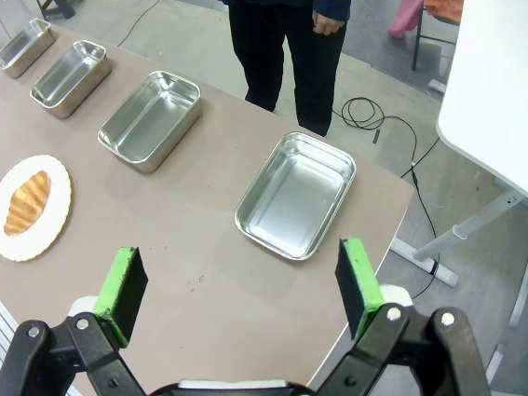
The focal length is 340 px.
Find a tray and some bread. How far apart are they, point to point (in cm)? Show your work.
Tray: at (287, 211), depth ≈ 52.2 cm
Bread: at (28, 200), depth ≈ 55.4 cm
Offset in the image plane ≈ 46.9 cm
Depth offset = 55.4 - 52.2 = 3.2 cm
Straight-line distance = √(offset in the image plane² + depth offset²) = √(46.9² + 3.2²) = 47.0 cm
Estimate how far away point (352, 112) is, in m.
1.618
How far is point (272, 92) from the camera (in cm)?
146.5
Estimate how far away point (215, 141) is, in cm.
59.5
